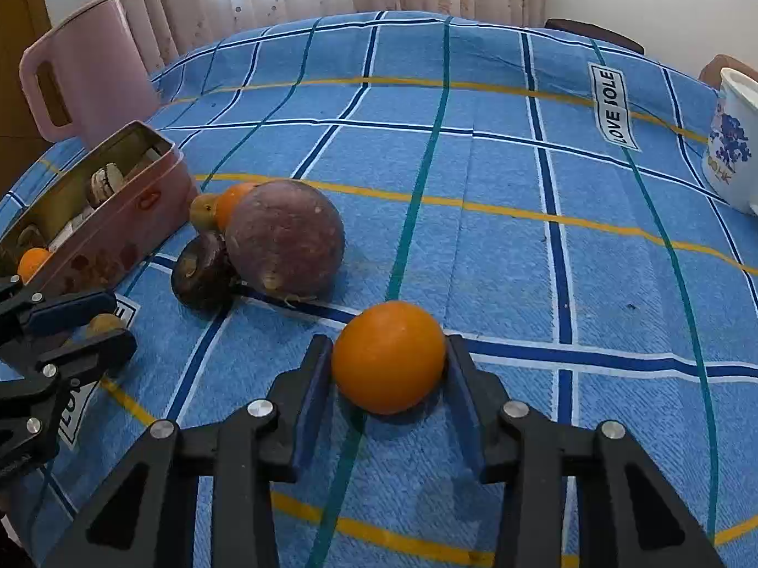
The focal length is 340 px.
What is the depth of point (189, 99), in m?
0.360
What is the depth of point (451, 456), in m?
0.099
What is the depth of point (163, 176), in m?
0.168
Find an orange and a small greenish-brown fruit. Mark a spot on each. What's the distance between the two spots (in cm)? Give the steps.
Orange: at (387, 355), depth ≈ 9.7 cm
Small greenish-brown fruit: at (202, 217), depth ≈ 16.9 cm
Offset in the image plane ≈ 11.6 cm
Depth offset = 16.9 − 9.7 = 7.2 cm
Total distance = √(offset in the image plane² + depth offset²) = √(11.6² + 7.2²) = 13.7 cm
